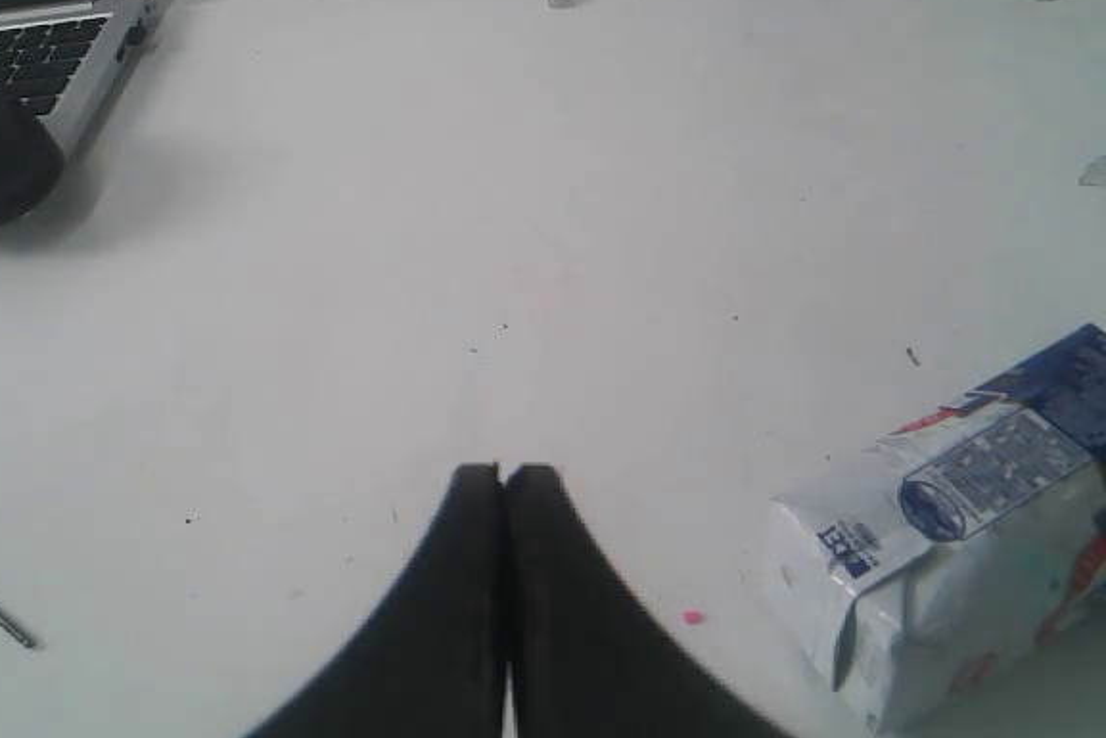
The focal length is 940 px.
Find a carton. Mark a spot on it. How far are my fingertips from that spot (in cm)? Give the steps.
Where the fingertips would meet: at (502, 532), depth ≈ 12.0 cm
Carton: at (965, 543), depth ≈ 19.0 cm
Ahead = object depth - fingertip depth = 19.0 - 12.0 = 7.0 cm
Right of the fingertips ≈ 9.3 cm
Down from the fingertips ≈ 2.0 cm
Total distance = √(ahead² + right² + down²) = √(7.0² + 9.3² + 2.0²) = 11.8 cm
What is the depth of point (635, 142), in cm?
40.8
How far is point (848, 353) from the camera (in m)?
0.299
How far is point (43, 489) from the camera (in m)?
0.306
